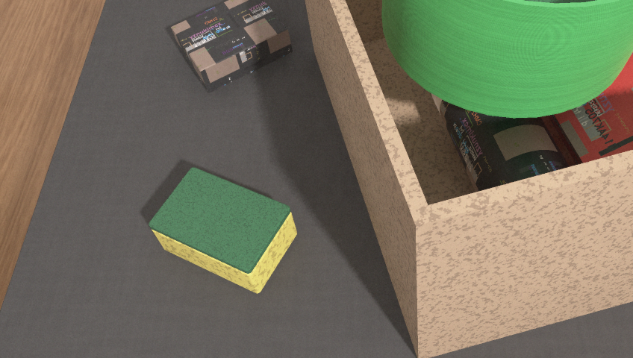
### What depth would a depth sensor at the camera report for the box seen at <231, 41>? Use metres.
0.594 metres

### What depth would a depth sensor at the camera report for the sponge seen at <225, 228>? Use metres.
0.472 metres

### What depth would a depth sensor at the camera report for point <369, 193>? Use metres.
0.461 metres

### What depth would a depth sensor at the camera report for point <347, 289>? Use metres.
0.474 metres

